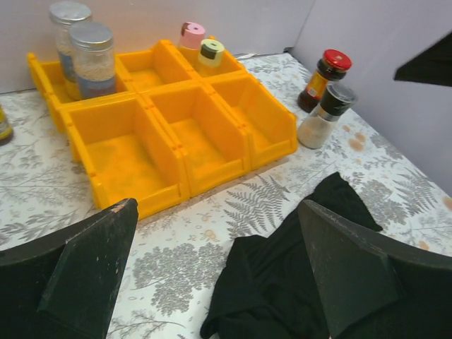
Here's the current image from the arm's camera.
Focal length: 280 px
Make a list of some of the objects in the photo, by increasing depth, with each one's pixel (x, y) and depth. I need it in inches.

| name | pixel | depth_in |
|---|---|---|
| black cloth | [266, 288] | 13.8 |
| glass jar | [92, 42] | 14.5 |
| glass jar | [63, 14] | 15.3 |
| yellow plastic bin | [123, 149] | 18.0 |
| yellow plastic bin | [48, 78] | 19.4 |
| yellow plastic bin | [212, 145] | 20.3 |
| glass jar | [210, 56] | 20.6 |
| bottle with pink cap | [192, 34] | 21.3 |
| yellow plastic bin | [270, 128] | 21.9 |
| glass jar | [314, 131] | 22.1 |
| jar with red lid | [333, 66] | 22.6 |
| yellow plastic bin | [159, 65] | 22.8 |

